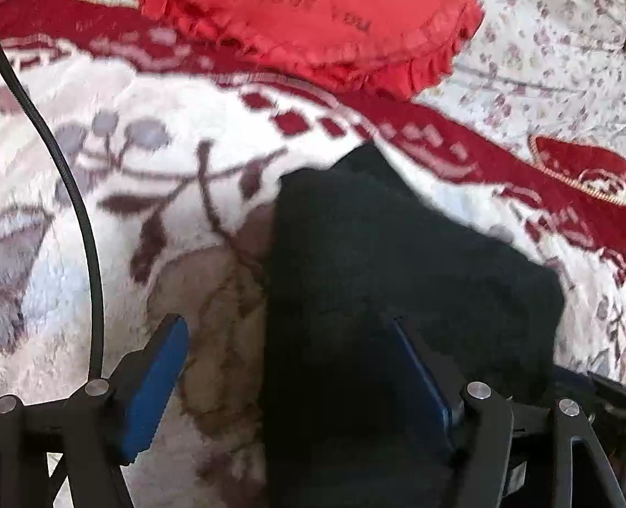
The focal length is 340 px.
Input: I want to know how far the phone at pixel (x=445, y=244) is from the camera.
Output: no phone in view
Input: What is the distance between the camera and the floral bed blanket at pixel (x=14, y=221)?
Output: approx. 12.5 cm
